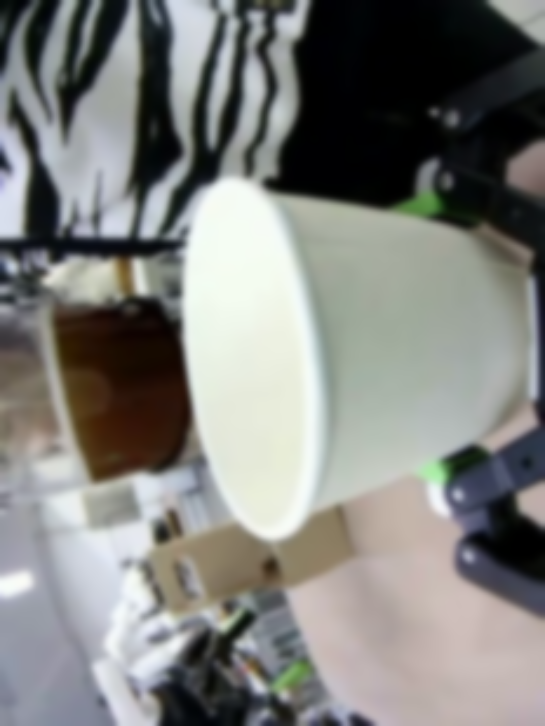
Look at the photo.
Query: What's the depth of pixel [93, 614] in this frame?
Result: 4782mm
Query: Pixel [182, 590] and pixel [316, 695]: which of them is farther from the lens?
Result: pixel [316, 695]
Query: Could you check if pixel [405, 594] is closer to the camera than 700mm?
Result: yes
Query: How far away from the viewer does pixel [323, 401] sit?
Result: 64mm
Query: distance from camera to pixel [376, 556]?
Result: 411mm
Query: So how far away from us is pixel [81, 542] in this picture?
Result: 5150mm
